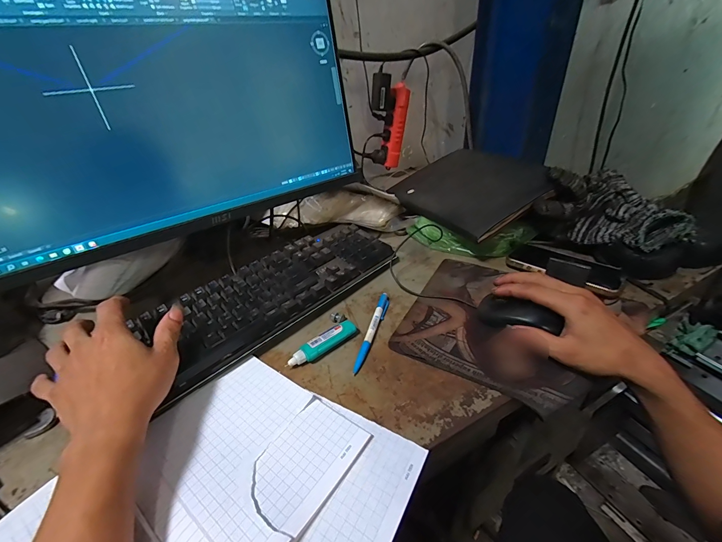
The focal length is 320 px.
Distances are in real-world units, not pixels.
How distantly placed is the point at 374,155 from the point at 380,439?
0.748 metres

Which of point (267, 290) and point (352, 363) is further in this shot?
point (267, 290)

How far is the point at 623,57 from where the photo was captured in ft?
4.082

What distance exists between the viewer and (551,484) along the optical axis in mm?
499

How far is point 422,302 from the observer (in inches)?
17.77

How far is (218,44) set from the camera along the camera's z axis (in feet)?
1.344

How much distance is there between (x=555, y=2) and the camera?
28.16 inches

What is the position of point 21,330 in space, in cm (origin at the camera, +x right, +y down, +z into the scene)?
(-44.5, 7.7, 42.3)

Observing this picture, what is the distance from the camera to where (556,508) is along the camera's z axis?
18.98 inches

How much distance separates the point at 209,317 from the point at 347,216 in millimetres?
306

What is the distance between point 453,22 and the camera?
90.4cm

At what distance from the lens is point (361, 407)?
1.067 feet

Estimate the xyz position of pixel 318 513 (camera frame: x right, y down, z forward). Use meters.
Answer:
(-0.033, 0.188, 0.251)

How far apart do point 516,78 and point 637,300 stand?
0.696m

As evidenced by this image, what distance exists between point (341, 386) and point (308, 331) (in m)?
0.097

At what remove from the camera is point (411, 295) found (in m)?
0.466

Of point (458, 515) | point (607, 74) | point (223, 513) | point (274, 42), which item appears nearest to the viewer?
point (223, 513)

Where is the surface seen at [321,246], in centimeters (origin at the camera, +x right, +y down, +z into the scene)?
(-6.4, -3.9, 51.9)

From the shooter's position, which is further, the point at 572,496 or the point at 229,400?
the point at 572,496

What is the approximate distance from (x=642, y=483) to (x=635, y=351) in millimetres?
953

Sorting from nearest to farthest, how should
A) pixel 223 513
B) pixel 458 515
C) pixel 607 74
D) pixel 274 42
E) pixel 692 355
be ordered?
pixel 223 513, pixel 274 42, pixel 458 515, pixel 692 355, pixel 607 74

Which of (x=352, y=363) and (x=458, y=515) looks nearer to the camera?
(x=352, y=363)

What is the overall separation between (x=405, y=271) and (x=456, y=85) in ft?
2.477
